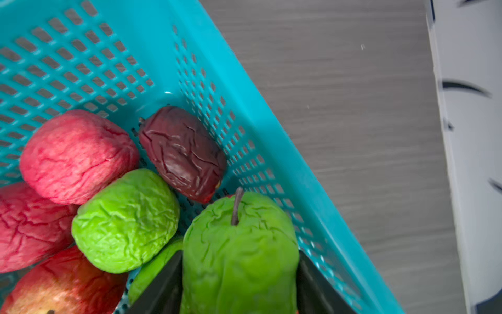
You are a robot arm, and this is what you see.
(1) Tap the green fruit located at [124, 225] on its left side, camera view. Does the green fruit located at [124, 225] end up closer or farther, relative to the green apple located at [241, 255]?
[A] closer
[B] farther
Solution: A
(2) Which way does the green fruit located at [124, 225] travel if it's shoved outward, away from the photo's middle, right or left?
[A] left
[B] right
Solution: A
